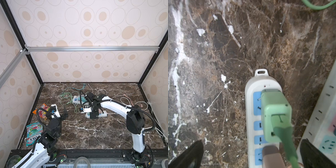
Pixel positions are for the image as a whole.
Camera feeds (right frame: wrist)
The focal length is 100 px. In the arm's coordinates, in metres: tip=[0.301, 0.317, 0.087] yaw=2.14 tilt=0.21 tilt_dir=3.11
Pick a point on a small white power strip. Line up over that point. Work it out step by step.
Small white power strip: at (251, 86)
Spot straight below the gripper: (246, 115)
Gap right in the picture ≈ 0.008 m
Gap up in the picture ≈ 0.041 m
Picture right, in the arm's axes = (cos(yaw), sin(yaw)) = (cos(2.14), sin(2.14)) = (-0.539, 0.842)
Picture up, in the arm's axes = (-sin(yaw), cos(yaw)) = (-0.842, -0.539)
Move = gap right × picture right + gap up × picture up = 0.008 × (-0.539, 0.842) + 0.041 × (-0.842, -0.539) = (-0.039, -0.015) m
Target = tip + move = (0.301, 0.317) + (-0.039, -0.015) = (0.262, 0.302) m
Distance to move = √((-0.039)² + (-0.015)²) = 0.042 m
Lined up before the move (within 0.02 m)? 0.042 ≥ 0.02, so no
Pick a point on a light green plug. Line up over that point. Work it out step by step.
Light green plug: at (276, 112)
Spot straight below the gripper: (246, 115)
Gap right in the picture ≈ 0.025 m
Gap up in the picture ≈ 0.030 m
Picture right, in the arm's axes = (cos(yaw), sin(yaw)) = (cos(2.14), sin(2.14)) = (-0.539, 0.842)
Picture up, in the arm's axes = (-sin(yaw), cos(yaw)) = (-0.842, -0.539)
Move = gap right × picture right + gap up × picture up = 0.025 × (-0.539, 0.842) + 0.030 × (-0.842, -0.539) = (-0.039, 0.005) m
Target = tip + move = (0.301, 0.317) + (-0.039, 0.005) = (0.262, 0.322) m
Distance to move = √((-0.039)² + 0.005²) = 0.039 m
Lined up before the move (within 0.02 m)? 0.039 ≥ 0.02, so no
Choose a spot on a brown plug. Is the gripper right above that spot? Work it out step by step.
Brown plug: at (272, 160)
Spot straight below the gripper: (246, 115)
Gap right in the picture ≈ 0.034 m
Gap up in the picture ≈ -0.054 m
Picture right, in the arm's axes = (cos(yaw), sin(yaw)) = (cos(2.14), sin(2.14)) = (-0.539, 0.842)
Picture up, in the arm's axes = (-sin(yaw), cos(yaw)) = (-0.842, -0.539)
Move = gap right × picture right + gap up × picture up = 0.034 × (-0.539, 0.842) + (-0.054) × (-0.842, -0.539) = (0.027, 0.058) m
Target = tip + move = (0.301, 0.317) + (0.027, 0.058) = (0.328, 0.375) m
Distance to move = √(0.027² + 0.058²) = 0.064 m
Lined up (within 0.02 m)? 0.064 ≥ 0.02, so no
